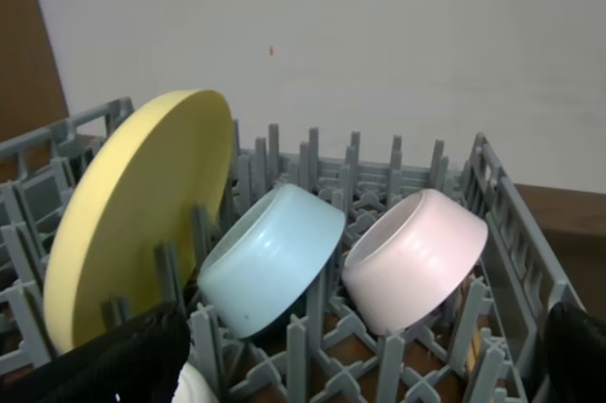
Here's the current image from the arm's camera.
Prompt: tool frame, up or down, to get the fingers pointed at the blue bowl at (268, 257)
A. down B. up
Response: A. down

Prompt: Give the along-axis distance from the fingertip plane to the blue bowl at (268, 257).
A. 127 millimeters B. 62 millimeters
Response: A. 127 millimeters

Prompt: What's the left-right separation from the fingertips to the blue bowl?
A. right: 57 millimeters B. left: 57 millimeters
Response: B. left: 57 millimeters

